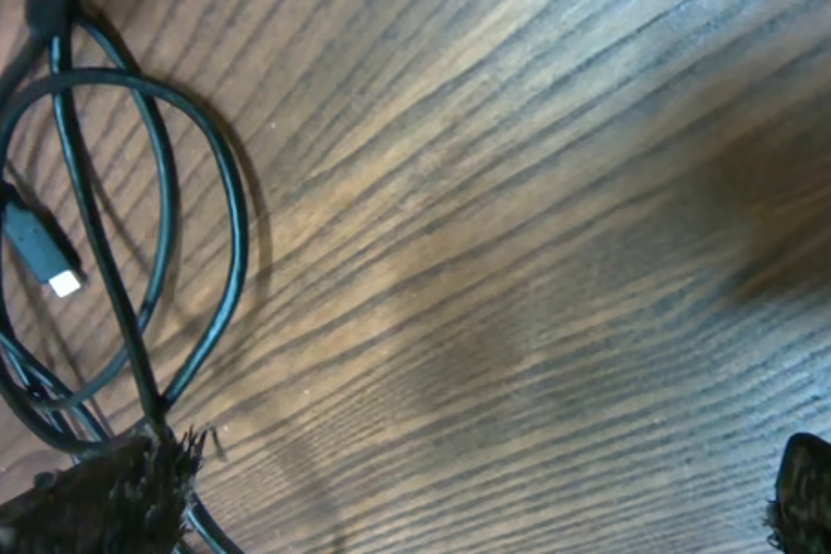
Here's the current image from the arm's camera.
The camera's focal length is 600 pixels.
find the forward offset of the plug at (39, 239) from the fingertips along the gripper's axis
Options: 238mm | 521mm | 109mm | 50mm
109mm
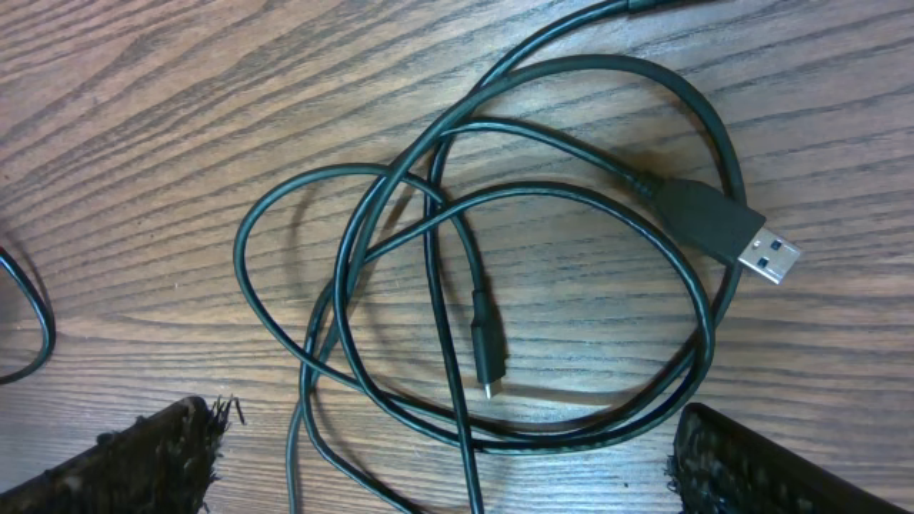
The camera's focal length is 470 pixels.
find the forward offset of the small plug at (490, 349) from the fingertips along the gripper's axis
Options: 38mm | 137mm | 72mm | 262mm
72mm
